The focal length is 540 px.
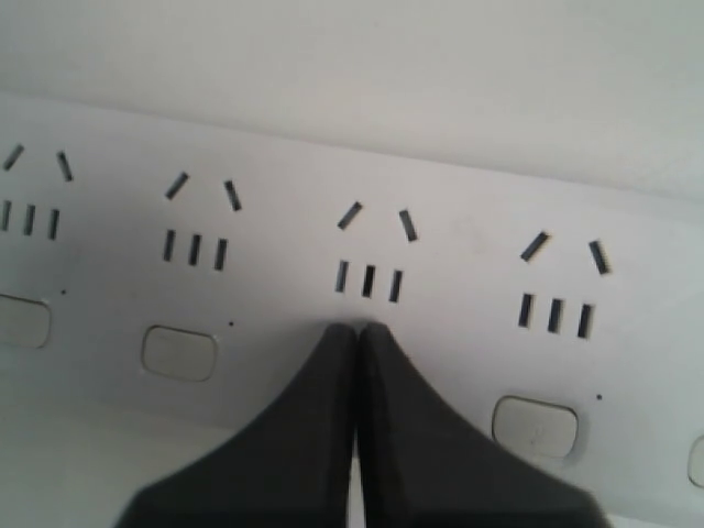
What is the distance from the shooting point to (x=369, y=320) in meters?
0.120

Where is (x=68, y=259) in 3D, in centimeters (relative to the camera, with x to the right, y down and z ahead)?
(-6.5, 0.4, 12.6)

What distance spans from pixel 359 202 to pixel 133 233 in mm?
52

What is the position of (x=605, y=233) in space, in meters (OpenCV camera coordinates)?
(0.054, -0.002, 0.116)

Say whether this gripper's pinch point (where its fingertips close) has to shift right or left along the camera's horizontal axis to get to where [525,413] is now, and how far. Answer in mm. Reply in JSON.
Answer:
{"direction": "right", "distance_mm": 36}

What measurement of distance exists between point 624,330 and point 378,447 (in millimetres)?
70

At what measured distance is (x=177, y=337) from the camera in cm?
12.5

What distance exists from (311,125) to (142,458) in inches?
3.52

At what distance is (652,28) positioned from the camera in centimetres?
11.8

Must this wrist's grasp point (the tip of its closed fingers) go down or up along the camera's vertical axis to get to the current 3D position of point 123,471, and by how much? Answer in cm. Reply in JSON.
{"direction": "down", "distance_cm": 2.2}

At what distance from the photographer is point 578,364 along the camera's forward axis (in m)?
0.116

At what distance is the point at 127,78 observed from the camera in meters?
0.125

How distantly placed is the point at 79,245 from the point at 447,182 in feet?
0.279

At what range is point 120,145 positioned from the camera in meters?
0.124

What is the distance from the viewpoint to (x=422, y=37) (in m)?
0.121

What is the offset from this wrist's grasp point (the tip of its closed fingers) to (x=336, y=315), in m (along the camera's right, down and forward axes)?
(-0.005, -0.017, 0.001)

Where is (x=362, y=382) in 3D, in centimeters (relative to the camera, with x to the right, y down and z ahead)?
(0.2, 2.7, 10.3)

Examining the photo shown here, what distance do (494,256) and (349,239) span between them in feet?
0.104

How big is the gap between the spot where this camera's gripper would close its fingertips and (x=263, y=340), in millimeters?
24

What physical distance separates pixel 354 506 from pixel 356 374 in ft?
0.147

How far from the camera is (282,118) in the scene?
0.124 metres

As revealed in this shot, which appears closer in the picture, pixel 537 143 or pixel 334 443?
pixel 334 443

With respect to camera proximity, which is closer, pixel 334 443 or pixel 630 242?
pixel 334 443

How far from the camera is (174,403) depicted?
0.126m

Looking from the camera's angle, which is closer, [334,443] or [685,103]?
[334,443]
